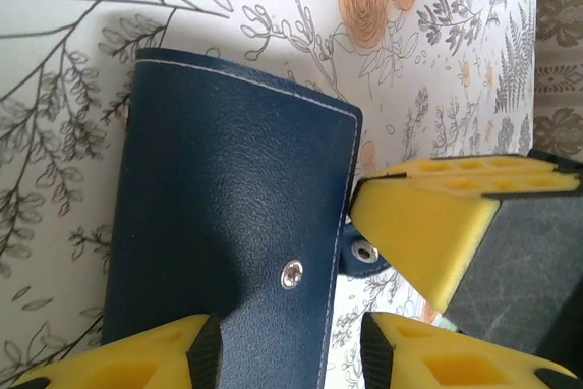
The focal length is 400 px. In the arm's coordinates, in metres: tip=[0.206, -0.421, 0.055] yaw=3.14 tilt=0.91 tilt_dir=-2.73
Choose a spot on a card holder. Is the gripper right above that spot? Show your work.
Card holder: pixel (229, 206)
Going straight down, the gripper lands at: (244, 311)
Offset right in the picture ≈ -0.005 m
Offset up in the picture ≈ 0.029 m
Picture right, in the arm's axes = (cos(yaw), sin(yaw)) = (cos(3.14), sin(3.14)) = (-1.000, 0.002)
Picture up, in the arm's axes = (-sin(yaw), cos(yaw)) = (-0.002, -1.000)
Move = offset right × picture right + offset up × picture up = -0.005 × (-1.000, 0.002) + 0.029 × (-0.002, -1.000) = (0.005, -0.029) m
New position = tip + move = (0.206, -0.421) + (0.005, -0.029) = (0.211, -0.450) m
Length of the move = √(0.005² + (-0.029)²) = 0.029 m
Lined up (within 0.02 m)? 0.029 ≥ 0.02, so no
